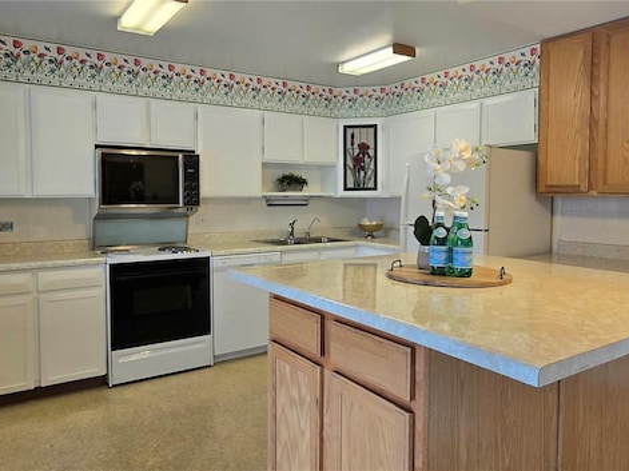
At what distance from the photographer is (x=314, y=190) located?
16.9 ft

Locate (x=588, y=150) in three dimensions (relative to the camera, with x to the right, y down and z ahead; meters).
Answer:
(1.76, -0.55, 3.23)

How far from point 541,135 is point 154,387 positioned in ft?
10.6

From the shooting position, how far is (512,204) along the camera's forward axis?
11.6 feet

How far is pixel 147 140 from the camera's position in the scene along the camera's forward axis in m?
3.92

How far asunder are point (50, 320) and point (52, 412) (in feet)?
1.92

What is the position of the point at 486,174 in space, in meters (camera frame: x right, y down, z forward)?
(1.15, -0.41, 3.37)

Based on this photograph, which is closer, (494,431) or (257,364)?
(494,431)

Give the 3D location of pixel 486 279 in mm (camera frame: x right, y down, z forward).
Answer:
(664, 170, 1941)

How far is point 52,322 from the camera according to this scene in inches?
133

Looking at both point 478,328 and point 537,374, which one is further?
point 478,328

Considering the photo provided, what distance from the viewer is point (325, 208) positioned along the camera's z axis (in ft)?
17.3

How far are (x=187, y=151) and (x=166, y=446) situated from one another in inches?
90.7

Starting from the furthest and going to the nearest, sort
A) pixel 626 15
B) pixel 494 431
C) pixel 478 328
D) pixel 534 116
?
1. pixel 534 116
2. pixel 626 15
3. pixel 494 431
4. pixel 478 328

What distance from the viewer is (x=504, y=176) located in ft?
11.4

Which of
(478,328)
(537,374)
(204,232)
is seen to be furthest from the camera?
(204,232)

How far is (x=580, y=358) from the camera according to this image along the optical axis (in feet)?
3.55

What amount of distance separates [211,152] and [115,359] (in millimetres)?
1780

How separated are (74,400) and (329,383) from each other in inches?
92.1

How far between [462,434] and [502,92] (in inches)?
120

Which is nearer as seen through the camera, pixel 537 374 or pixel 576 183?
pixel 537 374

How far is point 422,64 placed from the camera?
4.14 metres

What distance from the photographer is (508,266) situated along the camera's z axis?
2413mm
